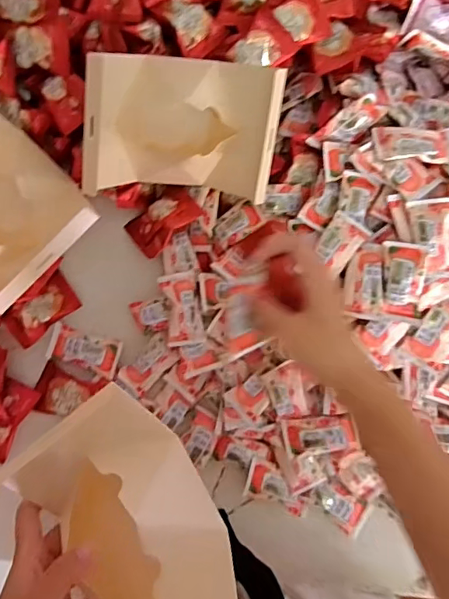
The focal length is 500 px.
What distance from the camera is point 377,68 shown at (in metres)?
0.499

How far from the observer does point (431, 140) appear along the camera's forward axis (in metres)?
0.484

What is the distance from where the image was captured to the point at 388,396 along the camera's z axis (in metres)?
0.385

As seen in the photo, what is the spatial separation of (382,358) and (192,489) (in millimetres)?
233

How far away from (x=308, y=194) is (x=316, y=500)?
1.028ft

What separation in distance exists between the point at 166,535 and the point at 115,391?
0.101m

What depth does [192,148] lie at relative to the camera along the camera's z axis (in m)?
0.501

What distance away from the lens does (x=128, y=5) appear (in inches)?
17.20

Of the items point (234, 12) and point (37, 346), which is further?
point (37, 346)

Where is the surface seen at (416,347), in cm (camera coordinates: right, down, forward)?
(17.9, 4.2, 51.2)

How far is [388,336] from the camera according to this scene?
0.509 metres

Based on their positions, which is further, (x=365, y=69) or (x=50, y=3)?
(x=365, y=69)

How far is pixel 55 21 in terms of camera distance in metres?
0.429

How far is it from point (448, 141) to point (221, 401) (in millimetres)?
340

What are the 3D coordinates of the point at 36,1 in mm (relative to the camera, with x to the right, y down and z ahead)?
(-179, -283, 422)

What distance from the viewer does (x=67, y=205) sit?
1.557 feet

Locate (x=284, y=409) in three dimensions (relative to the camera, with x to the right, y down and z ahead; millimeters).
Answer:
(56, 106, 527)

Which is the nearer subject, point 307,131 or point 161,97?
point 161,97

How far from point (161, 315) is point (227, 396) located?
105mm

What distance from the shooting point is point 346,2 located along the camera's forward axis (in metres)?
0.471

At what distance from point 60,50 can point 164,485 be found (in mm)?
389
